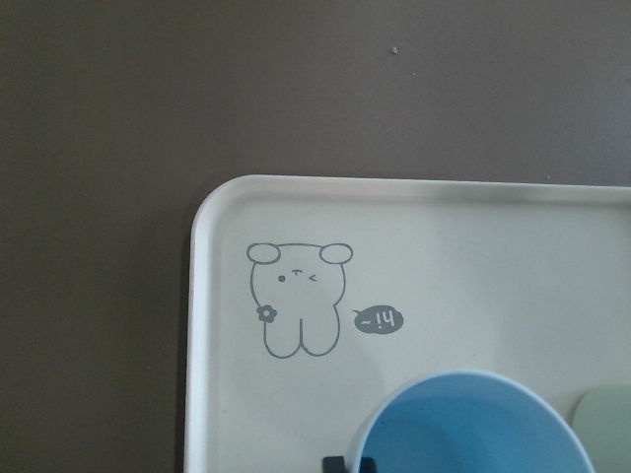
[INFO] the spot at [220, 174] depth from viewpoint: 26 centimetres
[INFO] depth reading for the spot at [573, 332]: 28 centimetres
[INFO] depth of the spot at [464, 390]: 21 centimetres
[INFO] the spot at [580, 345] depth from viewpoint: 28 centimetres
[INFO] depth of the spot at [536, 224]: 29 centimetres
